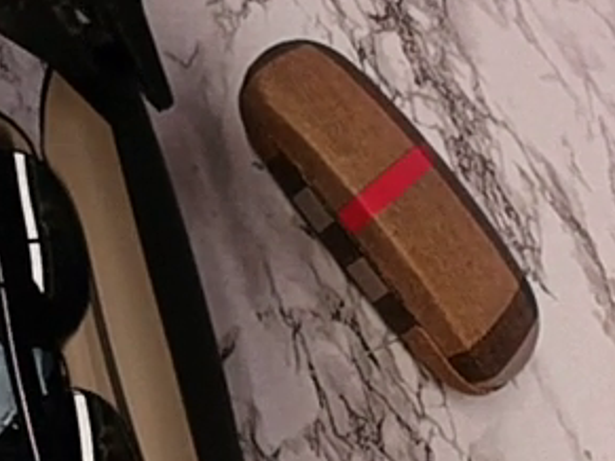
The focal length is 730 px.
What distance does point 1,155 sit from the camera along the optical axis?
0.632 ft

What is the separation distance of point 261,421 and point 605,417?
0.187 metres

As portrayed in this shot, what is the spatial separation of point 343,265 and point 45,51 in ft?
0.484

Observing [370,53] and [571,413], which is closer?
[571,413]

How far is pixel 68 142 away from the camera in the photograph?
0.207 meters

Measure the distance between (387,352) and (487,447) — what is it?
0.197 ft

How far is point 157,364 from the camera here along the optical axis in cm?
16.9

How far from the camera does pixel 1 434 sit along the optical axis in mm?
172

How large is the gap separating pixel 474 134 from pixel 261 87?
0.475 feet

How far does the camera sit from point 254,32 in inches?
12.62

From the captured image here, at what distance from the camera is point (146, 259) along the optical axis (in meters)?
0.162

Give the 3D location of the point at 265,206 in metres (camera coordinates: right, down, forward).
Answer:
(-0.016, -0.009, 0.280)

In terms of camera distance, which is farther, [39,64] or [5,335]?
[39,64]

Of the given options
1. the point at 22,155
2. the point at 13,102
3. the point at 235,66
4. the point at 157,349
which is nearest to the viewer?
the point at 157,349

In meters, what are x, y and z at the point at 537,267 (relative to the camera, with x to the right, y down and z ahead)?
(0.114, 0.018, 0.349)

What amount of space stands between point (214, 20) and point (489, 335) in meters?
0.176

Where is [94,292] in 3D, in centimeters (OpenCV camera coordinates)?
(-6.0, 1.8, 19.9)

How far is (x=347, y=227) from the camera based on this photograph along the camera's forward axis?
10.42 inches

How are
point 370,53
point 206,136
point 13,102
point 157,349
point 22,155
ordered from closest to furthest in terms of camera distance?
1. point 157,349
2. point 22,155
3. point 13,102
4. point 206,136
5. point 370,53

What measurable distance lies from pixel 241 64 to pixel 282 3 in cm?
5.2

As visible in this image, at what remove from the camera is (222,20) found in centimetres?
31.5

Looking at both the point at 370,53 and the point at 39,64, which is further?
the point at 370,53

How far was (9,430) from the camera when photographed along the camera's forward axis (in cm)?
17.2
